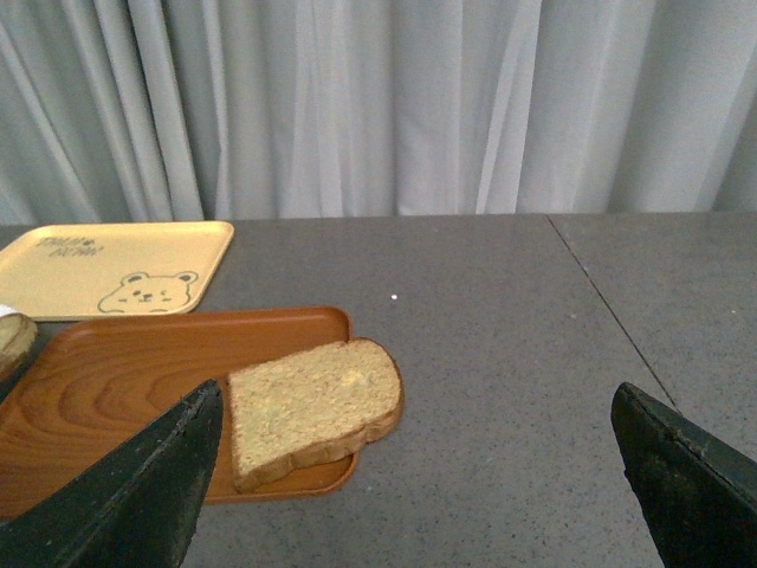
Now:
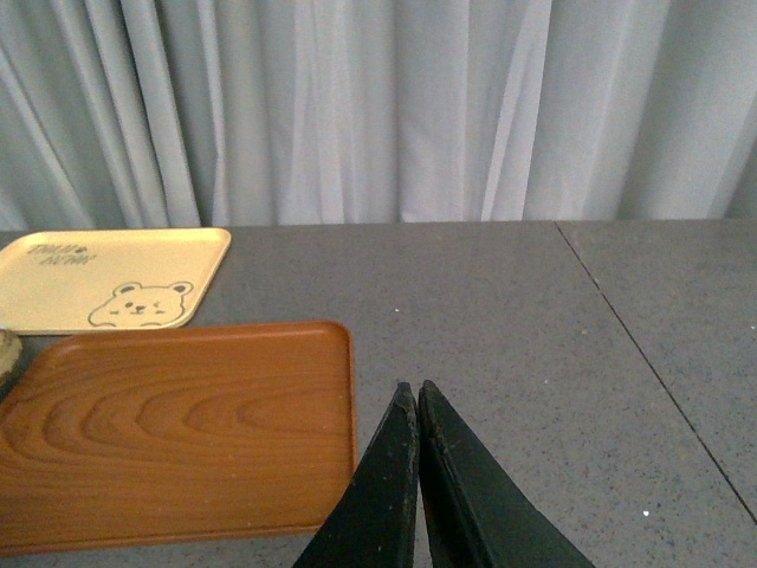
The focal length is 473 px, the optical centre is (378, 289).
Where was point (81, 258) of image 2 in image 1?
[88, 250]
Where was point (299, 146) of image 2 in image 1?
[300, 141]
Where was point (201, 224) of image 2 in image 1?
[205, 217]
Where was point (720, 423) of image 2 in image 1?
[699, 398]
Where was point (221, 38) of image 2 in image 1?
[225, 38]
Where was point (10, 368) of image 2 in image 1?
[26, 349]
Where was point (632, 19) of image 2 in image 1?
[618, 19]
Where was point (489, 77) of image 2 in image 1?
[482, 75]
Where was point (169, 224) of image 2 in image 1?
[173, 217]
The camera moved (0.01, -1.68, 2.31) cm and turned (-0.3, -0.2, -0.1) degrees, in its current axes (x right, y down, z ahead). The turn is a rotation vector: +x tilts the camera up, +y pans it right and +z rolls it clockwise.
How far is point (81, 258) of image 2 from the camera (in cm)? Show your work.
In image 1: (88, 250)
Lens distortion: small
Corrected for the turn = (88, 250) rotated by (0.3, 0.2, 0.1) degrees = (90, 247)
Shift in y = 247 - 258 = -11 px
Pixels from centre = 247 - 289 = -42 px
Depth = (focal length * move down - pixels from centre * move ahead) / shift = (473 * (-1.68) - (-42) * 2.31) / (-11) = (-794.64 - (-97.02)) / (-11) = -697.62 / (-11) = 63.4 cm
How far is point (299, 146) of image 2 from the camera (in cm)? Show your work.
In image 1: (300, 141)
Lens distortion: small
Corrected for the turn = (300, 141) rotated by (0.3, 0.2, 0.1) degrees = (302, 138)
Shift in y = 138 - 146 = -8 px, too small to triangulate
Estimated depth ~ 62.7 cm
